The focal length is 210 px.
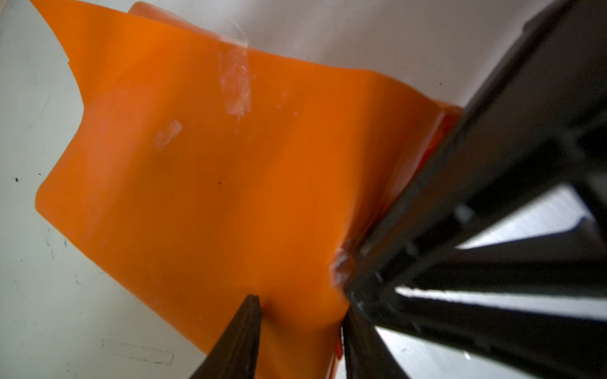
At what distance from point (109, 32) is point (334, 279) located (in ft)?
0.644

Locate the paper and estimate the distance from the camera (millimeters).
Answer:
[213,180], 104 millimeters

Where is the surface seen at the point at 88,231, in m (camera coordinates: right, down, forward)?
(-0.148, 0.027, 0.145)

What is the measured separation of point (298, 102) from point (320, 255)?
0.201ft

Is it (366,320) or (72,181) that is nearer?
(366,320)

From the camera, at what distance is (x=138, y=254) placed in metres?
0.128

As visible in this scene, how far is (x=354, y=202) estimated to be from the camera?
0.271ft

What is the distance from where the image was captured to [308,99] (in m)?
0.090

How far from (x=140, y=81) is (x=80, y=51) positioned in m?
0.073

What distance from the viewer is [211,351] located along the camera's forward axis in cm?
6.3

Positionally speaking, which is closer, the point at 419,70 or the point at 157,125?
the point at 157,125

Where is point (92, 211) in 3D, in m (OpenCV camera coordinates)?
(-0.141, 0.014, 0.141)

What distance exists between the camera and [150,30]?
0.420 feet

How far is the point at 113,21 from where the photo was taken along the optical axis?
136mm

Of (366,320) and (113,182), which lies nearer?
(366,320)

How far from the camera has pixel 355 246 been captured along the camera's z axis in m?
0.080

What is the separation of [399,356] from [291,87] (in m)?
0.180

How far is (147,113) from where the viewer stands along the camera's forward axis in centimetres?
12.1
